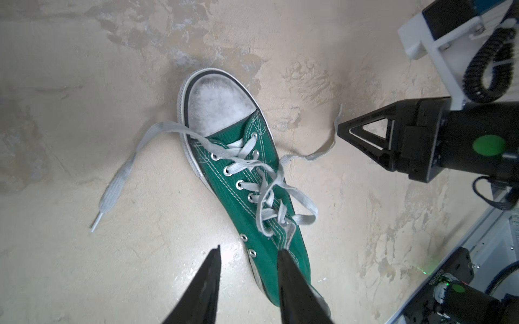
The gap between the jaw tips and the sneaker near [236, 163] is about 0.09 m.
